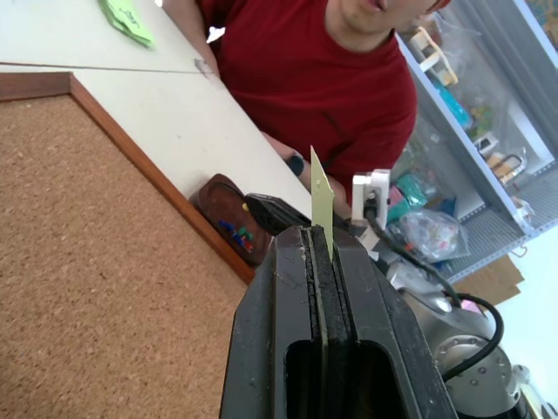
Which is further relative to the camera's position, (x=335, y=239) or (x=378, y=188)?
(x=378, y=188)

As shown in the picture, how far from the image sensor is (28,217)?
0.162m

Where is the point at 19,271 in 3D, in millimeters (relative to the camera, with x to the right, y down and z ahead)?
(-111, 26, 145)

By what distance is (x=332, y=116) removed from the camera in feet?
2.306

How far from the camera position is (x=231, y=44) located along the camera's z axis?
2.260ft

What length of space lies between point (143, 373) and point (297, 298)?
0.447 ft

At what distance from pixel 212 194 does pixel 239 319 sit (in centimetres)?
27.3

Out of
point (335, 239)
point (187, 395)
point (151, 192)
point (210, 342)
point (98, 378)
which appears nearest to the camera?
point (335, 239)

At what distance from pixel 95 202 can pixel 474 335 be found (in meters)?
0.275

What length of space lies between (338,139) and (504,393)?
0.571 meters

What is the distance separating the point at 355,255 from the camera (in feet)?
0.251

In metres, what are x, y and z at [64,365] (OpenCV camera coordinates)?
(-0.087, 0.063, 0.138)

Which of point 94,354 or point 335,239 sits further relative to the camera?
point 94,354

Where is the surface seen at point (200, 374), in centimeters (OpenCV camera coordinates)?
(-4.4, 9.1, 19.0)

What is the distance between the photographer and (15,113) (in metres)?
0.192

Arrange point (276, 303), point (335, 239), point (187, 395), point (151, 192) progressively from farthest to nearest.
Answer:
point (151, 192), point (187, 395), point (335, 239), point (276, 303)

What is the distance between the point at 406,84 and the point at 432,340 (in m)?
0.596

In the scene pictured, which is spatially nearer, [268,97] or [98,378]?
[98,378]

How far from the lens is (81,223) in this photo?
185 millimetres

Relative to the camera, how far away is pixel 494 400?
24.3 centimetres

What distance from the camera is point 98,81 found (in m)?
0.303

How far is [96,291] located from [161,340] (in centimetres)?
4.3

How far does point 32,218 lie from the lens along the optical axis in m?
0.164
